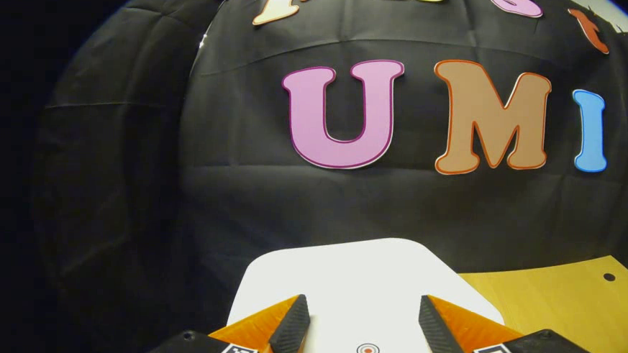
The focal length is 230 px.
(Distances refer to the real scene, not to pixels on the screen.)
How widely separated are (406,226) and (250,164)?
0.47 m

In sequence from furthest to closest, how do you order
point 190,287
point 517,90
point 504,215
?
1. point 190,287
2. point 504,215
3. point 517,90

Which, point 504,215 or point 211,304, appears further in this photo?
point 211,304

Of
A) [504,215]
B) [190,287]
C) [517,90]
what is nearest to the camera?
[517,90]

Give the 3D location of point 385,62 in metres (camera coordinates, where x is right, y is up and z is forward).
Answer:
(0.147, 0.306, 0.448)

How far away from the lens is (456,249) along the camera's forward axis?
484mm

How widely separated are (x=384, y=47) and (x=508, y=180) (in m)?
0.48

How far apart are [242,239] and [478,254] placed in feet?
2.38

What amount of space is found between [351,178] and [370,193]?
0.06m

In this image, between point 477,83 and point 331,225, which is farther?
point 331,225

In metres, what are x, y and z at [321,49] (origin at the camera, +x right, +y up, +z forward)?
(-0.002, 0.376, 0.509)

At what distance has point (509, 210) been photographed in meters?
0.41

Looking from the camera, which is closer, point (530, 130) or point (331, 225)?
point (530, 130)

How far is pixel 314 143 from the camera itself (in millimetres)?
559

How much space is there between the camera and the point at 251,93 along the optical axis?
611 mm

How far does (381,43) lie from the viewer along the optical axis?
1.474 ft

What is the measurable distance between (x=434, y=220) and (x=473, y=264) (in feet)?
0.69

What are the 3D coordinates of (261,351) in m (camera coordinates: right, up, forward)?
(-0.031, -0.087, 0.073)

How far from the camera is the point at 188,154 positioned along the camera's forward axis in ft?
2.39

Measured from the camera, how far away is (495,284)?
38.5 centimetres

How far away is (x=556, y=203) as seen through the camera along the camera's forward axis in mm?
337

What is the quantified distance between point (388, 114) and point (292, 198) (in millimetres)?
347

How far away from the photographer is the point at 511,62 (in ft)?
1.06
